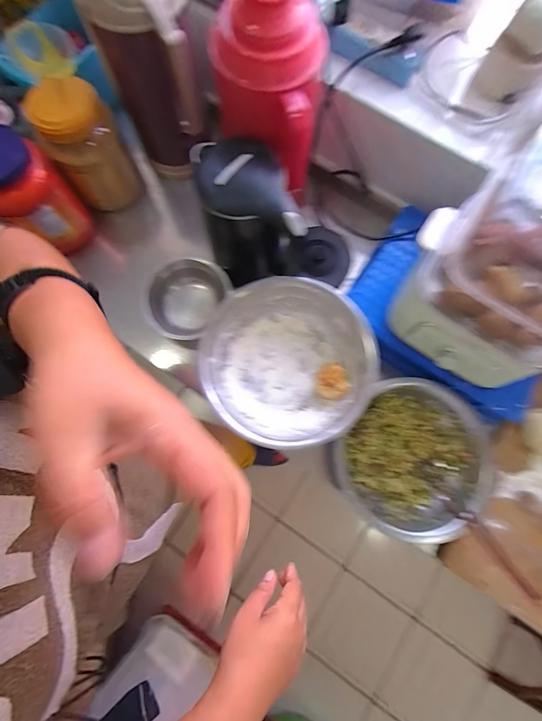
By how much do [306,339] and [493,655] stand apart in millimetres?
1488

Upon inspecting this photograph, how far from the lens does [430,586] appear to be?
127.6 cm

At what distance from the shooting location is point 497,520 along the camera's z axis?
605mm

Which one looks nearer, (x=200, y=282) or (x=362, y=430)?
(x=362, y=430)

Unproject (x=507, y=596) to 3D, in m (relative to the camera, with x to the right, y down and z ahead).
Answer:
(0.392, 0.392, 0.559)

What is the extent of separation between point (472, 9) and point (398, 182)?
0.951 feet

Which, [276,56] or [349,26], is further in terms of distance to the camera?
[349,26]

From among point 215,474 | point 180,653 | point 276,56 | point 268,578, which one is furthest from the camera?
point 180,653

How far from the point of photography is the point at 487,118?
1.832ft

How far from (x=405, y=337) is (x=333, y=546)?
108.0 cm

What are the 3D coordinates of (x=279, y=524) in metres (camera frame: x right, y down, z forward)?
(0.032, 0.646, 1.331)

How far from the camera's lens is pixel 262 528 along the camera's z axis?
1330 mm

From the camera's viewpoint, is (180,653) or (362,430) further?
(180,653)

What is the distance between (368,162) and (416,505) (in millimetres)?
665

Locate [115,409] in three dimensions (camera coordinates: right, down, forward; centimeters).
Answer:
(-7.3, 2.3, 15.8)

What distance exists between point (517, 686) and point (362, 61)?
1949 millimetres

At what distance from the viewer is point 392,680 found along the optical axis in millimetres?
1257

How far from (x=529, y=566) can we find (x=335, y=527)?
2.702 ft

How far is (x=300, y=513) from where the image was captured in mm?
1335

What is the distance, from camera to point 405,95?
0.623m

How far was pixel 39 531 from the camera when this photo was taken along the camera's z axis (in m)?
0.295

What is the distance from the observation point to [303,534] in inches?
51.68

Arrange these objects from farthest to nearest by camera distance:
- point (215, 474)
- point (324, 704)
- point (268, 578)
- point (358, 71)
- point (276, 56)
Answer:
point (324, 704)
point (358, 71)
point (276, 56)
point (268, 578)
point (215, 474)
